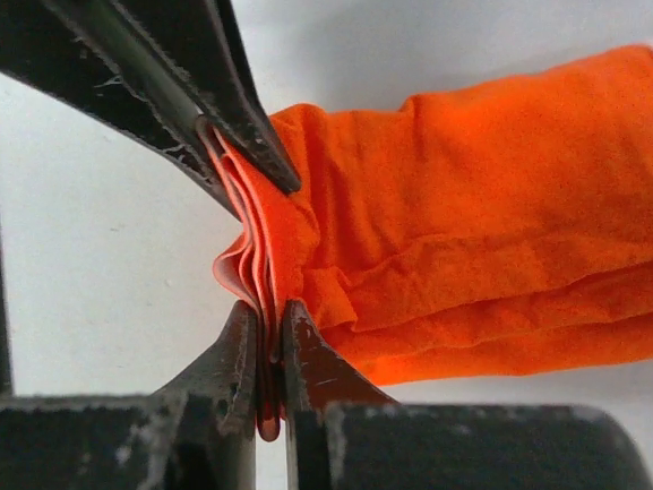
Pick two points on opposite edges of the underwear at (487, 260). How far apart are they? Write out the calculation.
Actual size ≈ 10.5 cm
Opposite edges: (467, 87), (501, 375)
Apparent size = √((501 − 467)² + (375 − 87)²) = 290 px
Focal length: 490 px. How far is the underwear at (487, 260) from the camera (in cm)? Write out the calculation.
Depth = focal length × actual size ÷ apparent size = 490 × 10.5 ÷ 290 = 17.7 cm
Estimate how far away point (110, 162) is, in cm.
20.1
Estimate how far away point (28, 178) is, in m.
0.204
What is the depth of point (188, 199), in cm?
19.8
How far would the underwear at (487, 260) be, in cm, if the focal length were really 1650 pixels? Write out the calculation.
Depth = focal length × actual size ÷ apparent size = 1650 × 10.5 ÷ 290 = 59.7 cm
